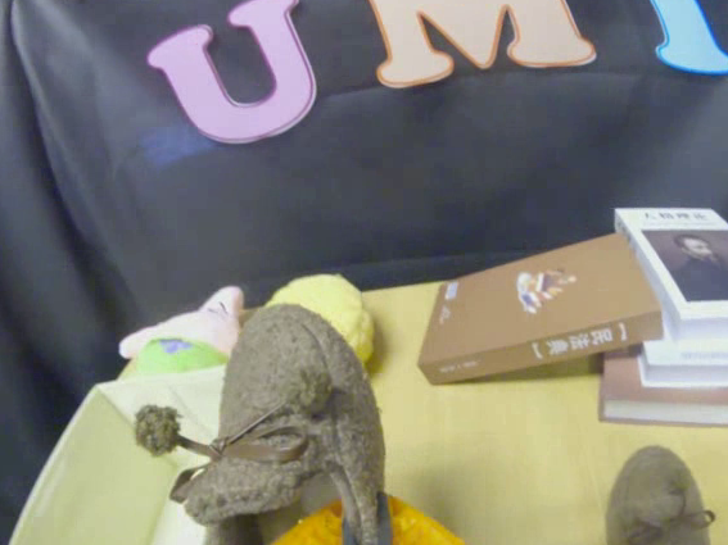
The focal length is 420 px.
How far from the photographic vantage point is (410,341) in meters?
0.540

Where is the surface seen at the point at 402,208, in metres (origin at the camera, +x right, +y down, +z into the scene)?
(0.067, -0.131, 0.735)

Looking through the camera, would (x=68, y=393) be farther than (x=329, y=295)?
Yes

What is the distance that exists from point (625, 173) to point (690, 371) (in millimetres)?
449

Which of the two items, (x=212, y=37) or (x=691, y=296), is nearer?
(x=691, y=296)

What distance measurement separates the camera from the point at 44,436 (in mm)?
700

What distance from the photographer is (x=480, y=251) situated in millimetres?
749

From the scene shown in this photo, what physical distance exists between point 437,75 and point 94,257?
85.2 cm

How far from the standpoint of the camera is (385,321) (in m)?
0.593

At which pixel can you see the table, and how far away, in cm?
(516, 463), 34.1 cm

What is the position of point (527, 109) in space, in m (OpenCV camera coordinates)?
(0.255, -0.312, 0.601)

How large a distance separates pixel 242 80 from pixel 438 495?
0.760m

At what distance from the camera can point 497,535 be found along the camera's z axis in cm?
27.8

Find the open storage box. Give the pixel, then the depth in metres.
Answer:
(93, 502), 0.280 metres

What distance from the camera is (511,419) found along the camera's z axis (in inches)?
15.29

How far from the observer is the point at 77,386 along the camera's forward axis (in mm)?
829

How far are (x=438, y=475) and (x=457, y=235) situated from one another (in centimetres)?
50.0

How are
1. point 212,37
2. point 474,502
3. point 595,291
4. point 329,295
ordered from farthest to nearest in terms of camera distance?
point 212,37 > point 329,295 > point 595,291 > point 474,502

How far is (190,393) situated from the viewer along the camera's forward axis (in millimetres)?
338
